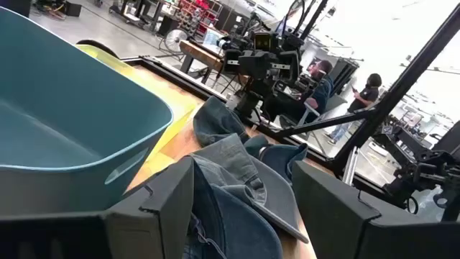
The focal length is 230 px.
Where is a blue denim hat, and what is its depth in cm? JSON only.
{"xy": [233, 171], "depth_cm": 44.3}
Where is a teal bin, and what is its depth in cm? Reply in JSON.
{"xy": [85, 122], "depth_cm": 33.5}
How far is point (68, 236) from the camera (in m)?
0.04
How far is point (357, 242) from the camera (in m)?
0.06
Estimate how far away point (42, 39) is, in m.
0.29
